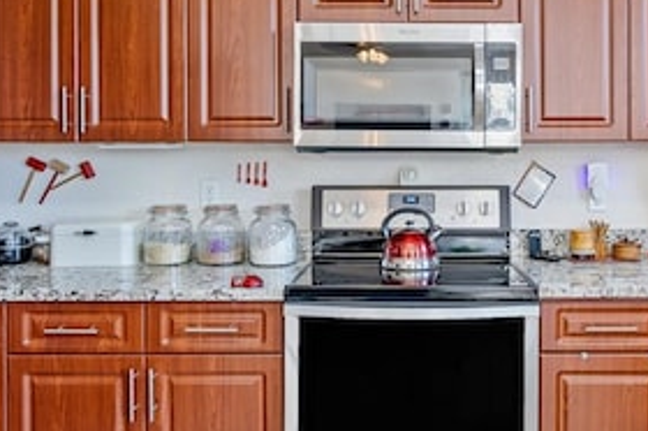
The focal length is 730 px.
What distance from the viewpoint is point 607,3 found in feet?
8.06

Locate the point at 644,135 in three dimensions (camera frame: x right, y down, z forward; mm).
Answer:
(1148, -286, 2491)

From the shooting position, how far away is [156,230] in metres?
2.86

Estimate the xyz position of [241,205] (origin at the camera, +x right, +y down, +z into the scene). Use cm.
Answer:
(-31, -5, 298)

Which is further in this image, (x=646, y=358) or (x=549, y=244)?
(x=549, y=244)

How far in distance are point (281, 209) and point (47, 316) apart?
87 centimetres

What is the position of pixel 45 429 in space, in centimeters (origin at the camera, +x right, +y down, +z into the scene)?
(-84, 65, 242)

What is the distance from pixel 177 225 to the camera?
2.87 metres

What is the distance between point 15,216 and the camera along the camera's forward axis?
10.2 ft

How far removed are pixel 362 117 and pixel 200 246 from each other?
81cm

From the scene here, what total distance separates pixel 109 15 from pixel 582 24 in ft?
5.49

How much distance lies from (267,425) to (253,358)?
0.68 ft

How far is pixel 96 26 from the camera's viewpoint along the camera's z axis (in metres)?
2.67

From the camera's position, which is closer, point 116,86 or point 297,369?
point 297,369

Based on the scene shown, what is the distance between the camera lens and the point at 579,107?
8.22 ft

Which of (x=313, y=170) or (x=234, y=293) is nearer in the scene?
(x=234, y=293)

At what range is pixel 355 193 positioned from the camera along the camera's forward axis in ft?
9.40

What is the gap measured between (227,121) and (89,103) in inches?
19.3

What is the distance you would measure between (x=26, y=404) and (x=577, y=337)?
1.70 meters

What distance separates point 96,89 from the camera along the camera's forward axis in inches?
106

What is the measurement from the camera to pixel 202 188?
118 inches
